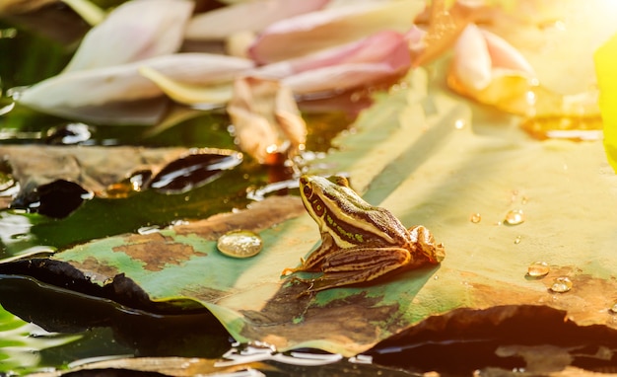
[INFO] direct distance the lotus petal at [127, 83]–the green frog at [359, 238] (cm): 19.3
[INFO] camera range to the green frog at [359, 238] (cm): 37.4
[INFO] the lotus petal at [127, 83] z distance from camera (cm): 53.7
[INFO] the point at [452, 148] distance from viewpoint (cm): 46.7
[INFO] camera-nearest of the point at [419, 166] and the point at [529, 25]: point at [419, 166]
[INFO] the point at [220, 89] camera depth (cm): 54.9
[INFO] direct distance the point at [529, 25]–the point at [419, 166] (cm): 11.6
